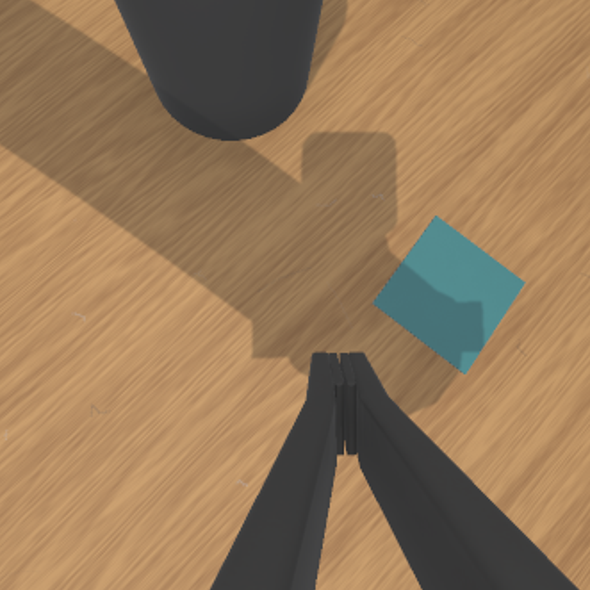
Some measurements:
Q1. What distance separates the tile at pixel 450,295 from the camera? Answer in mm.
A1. Roughly 224 mm.

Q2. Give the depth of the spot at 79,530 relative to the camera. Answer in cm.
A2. 21.1 cm or so.

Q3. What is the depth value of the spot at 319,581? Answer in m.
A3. That's 0.216 m.

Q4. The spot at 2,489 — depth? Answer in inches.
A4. Looks like 8.3 in.

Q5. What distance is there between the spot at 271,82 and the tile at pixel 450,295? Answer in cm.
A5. approx 11.8 cm

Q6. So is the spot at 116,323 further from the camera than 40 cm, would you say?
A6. Nope

